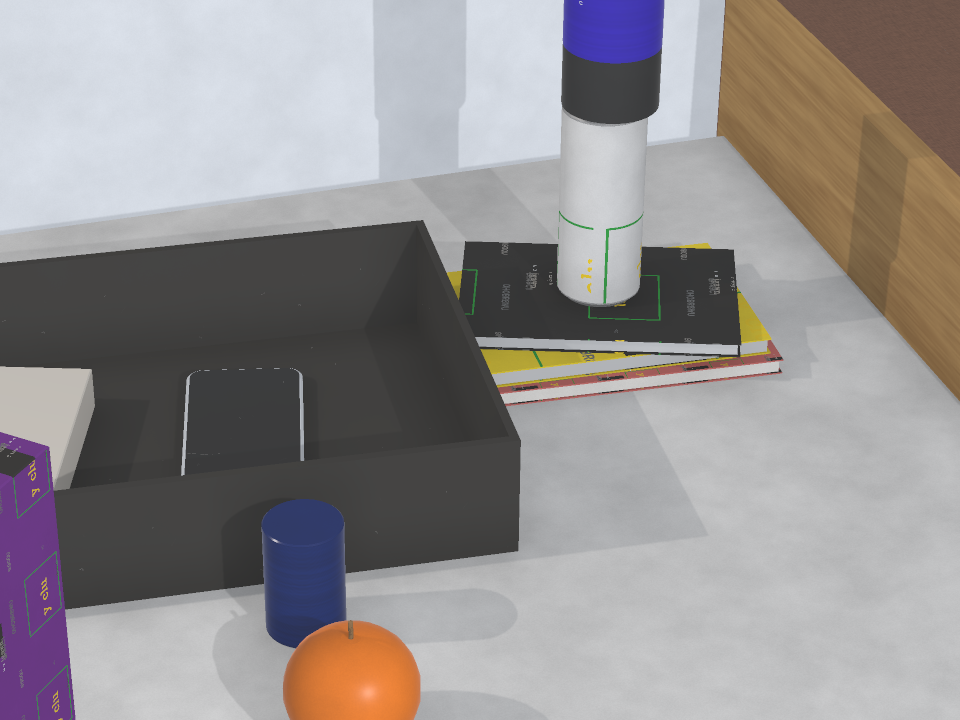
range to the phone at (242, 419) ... 1.51 meters
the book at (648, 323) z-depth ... 1.58 meters
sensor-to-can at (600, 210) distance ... 1.55 meters
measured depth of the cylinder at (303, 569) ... 1.31 meters
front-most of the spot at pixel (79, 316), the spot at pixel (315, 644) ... The spot at pixel (315, 644)
